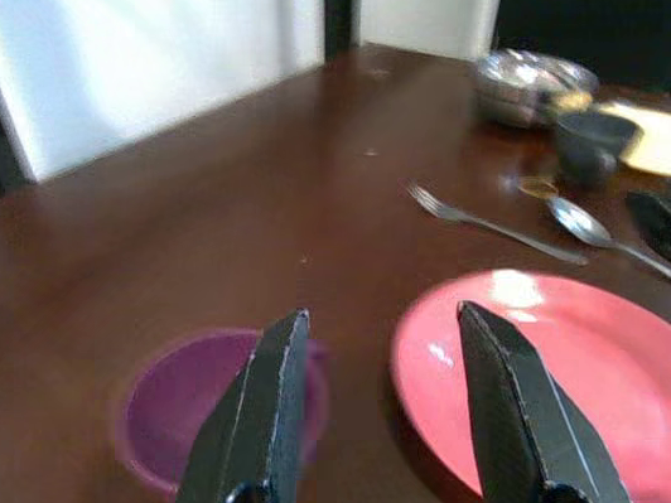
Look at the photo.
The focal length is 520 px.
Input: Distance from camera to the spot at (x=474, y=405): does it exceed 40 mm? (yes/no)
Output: Yes.
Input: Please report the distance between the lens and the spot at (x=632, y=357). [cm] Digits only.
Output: 33.6
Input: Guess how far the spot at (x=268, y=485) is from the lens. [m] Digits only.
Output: 0.066
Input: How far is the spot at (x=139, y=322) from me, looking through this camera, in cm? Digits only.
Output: 38.1
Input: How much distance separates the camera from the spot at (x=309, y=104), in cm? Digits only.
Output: 77.1
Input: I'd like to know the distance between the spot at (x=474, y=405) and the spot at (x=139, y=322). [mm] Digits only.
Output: 335
